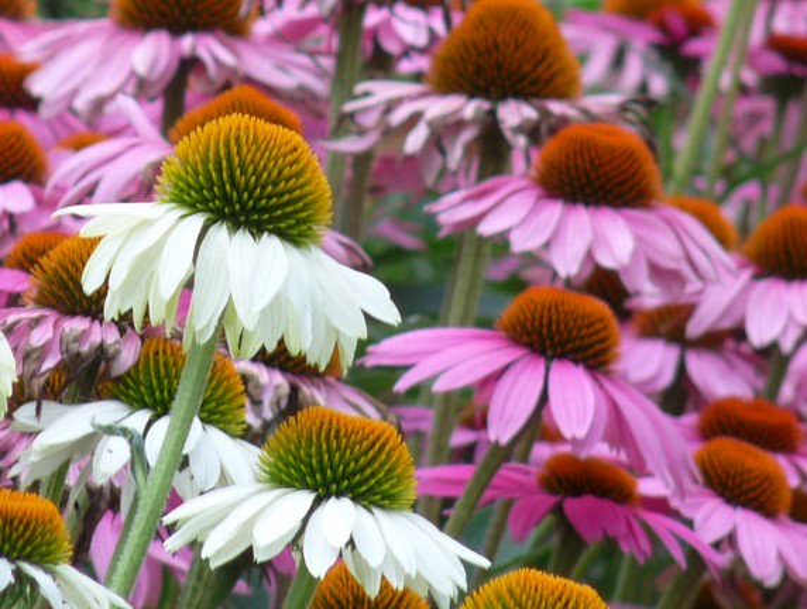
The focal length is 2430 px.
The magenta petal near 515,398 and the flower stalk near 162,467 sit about 0.170 m from each other.
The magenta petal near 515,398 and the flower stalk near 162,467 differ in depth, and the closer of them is the flower stalk.
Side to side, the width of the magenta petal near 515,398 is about 0.011 m.
